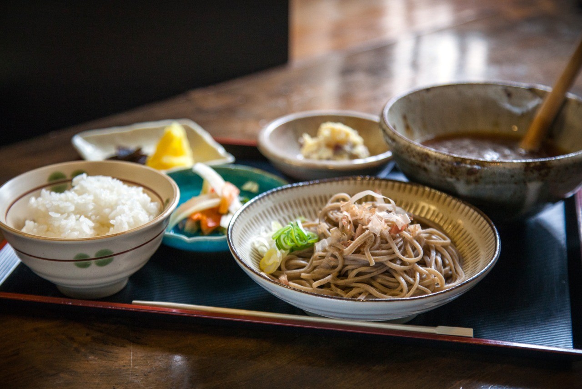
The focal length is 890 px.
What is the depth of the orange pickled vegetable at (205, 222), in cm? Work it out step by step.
Edge pixels: (189, 219), (217, 206)
Actual span ≈ 2.3 cm
Span in pixels = √((217 − 189)² + (219 − 206)²) = 31 px
Distance = focal length × actual span ÷ span in pixels = 890 × 2.3 ÷ 31 = 66.0 cm
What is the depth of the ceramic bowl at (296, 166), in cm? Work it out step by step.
Edge pixels: (258, 149), (383, 138)
Actual span ≈ 11.4 cm
Span in pixels = √((383 − 258)² + (149 − 138)²) = 125 px
Distance = focal length × actual span ÷ span in pixels = 890 × 11.4 ÷ 125 = 81.2 cm
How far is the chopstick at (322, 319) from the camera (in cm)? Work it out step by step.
Edge pixels: (130, 302), (472, 332)
Actual span ≈ 22.1 cm
Span in pixels = √((472 − 130)² + (332 − 302)²) = 343 px
Distance = focal length × actual span ÷ span in pixels = 890 × 22.1 ÷ 343 = 57.3 cm
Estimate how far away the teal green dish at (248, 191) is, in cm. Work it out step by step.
Edge pixels: (176, 183), (288, 183)
Actual span ≈ 9.4 cm
Span in pixels = 288 − 176 = 112 px
Distance = focal length × actual span ÷ span in pixels = 890 × 9.4 ÷ 112 = 74.7 cm
